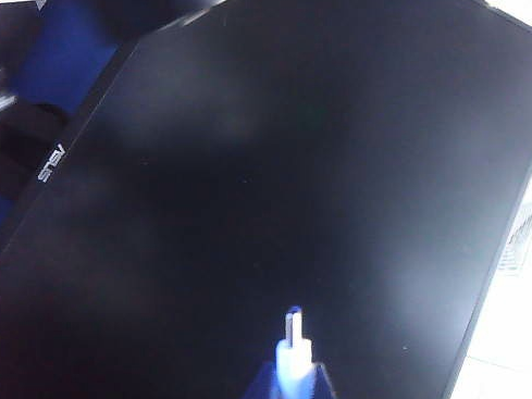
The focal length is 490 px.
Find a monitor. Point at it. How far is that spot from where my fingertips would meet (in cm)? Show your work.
Where the fingertips would meet: pixel (291, 373), depth ≈ 9.6 cm
Monitor: pixel (288, 161), depth ≈ 40.4 cm
Ahead = object depth − fingertip depth = 40.4 − 9.6 = 30.8 cm
Right of the fingertips ≈ -3.1 cm
Down from the fingertips ≈ -5.3 cm
Straight-line distance = √(ahead² + right² + down²) = √(30.8² + (-3.1)² + (-5.3)²) = 31.4 cm
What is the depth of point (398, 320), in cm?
38.8
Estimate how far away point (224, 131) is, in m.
0.404
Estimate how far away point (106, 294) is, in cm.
37.1
